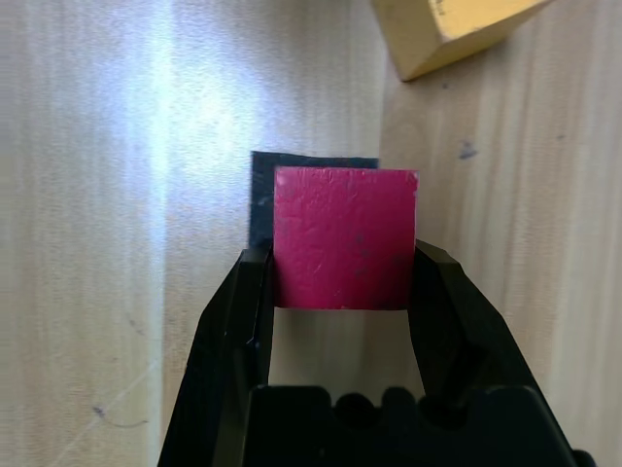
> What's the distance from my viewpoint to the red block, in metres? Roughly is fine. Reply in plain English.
The camera depth at the red block is 0.11 m.
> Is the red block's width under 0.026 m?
no
